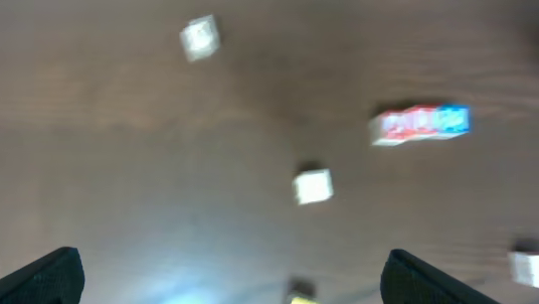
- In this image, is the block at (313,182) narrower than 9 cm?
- Yes.
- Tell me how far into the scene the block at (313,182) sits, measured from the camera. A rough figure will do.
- I'd estimate 14 in.
